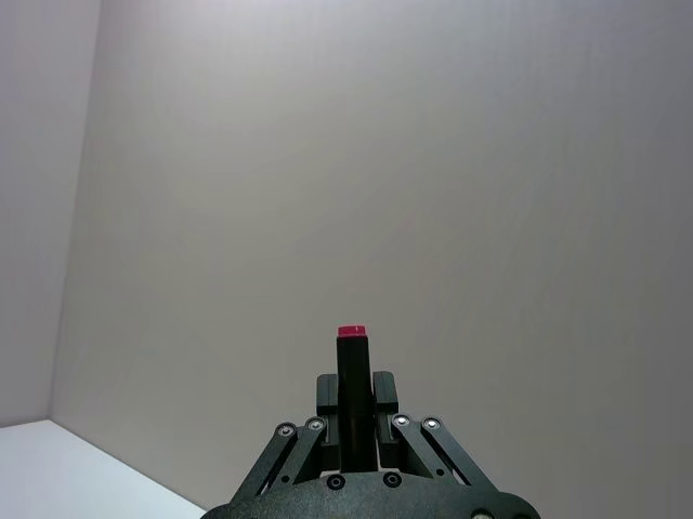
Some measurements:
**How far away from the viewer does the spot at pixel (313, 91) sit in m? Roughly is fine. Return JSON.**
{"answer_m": 0.49}

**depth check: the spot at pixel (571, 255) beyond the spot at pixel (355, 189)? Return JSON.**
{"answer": false}

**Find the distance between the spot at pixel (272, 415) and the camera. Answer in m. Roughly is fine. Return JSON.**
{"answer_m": 0.49}

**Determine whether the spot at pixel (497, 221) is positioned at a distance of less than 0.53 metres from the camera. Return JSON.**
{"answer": true}

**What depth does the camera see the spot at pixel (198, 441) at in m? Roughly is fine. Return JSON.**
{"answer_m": 0.55}

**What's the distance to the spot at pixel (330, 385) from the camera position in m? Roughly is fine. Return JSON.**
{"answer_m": 0.15}

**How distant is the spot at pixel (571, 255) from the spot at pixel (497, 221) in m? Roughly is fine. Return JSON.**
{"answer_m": 0.06}

